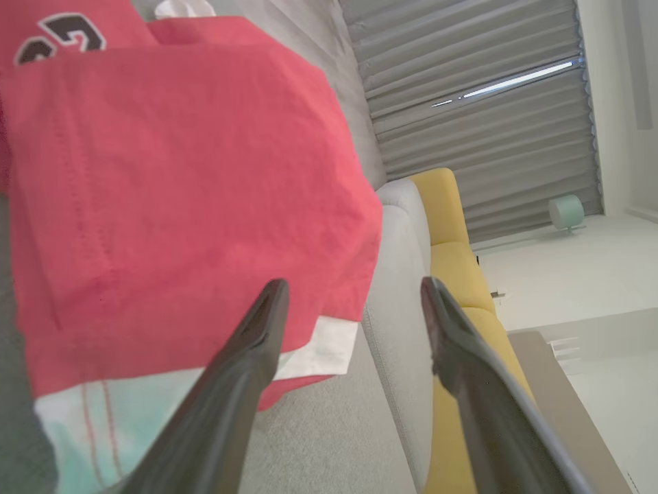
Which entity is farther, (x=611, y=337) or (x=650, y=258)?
(x=650, y=258)

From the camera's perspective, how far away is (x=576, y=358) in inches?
67.83

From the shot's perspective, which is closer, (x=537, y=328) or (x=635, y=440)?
(x=635, y=440)

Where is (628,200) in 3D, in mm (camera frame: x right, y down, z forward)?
(2927, -462, 3030)

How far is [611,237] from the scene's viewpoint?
2.60 m

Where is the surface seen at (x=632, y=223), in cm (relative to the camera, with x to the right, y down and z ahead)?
(269.8, -21.8, 274.4)

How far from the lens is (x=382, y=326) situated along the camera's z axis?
66.7cm

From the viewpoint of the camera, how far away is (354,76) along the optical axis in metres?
3.16

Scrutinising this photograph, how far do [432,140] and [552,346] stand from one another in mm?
2379

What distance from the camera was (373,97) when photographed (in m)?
3.47

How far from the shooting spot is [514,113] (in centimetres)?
317.4

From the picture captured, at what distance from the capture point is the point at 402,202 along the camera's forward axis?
1.80 m

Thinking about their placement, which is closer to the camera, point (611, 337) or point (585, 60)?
point (611, 337)

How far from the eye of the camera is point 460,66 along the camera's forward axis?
125.94 inches

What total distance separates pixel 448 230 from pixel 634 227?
5.345 feet

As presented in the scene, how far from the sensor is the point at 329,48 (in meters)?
2.42

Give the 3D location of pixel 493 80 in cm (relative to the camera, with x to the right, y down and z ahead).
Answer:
(157.9, -160.5, 315.5)

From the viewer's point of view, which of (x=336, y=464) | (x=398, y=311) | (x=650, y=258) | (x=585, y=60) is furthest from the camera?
(x=585, y=60)

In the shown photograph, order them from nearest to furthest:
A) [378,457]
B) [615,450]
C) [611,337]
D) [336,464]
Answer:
[336,464]
[378,457]
[615,450]
[611,337]

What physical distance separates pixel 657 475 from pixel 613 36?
135.39 inches

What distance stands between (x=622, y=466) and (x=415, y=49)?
352.0 cm

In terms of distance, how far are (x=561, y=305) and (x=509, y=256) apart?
1064mm

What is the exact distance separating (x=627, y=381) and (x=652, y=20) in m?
2.75
